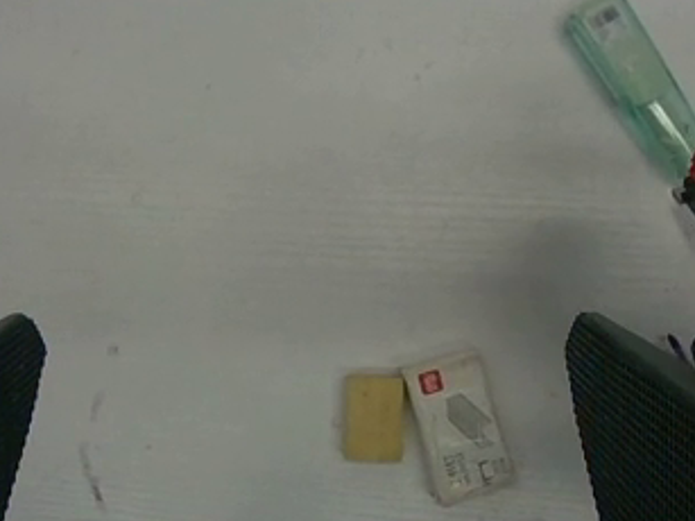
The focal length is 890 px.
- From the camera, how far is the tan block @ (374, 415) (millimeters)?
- 339 mm.
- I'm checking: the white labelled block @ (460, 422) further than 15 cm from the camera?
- Yep.
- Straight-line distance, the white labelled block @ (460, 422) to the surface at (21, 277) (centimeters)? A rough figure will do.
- 18 cm.
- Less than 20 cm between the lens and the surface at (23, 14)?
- Nope.
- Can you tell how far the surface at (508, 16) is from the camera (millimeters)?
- 367 mm.
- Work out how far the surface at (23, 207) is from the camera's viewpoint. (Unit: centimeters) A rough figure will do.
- 35 cm.
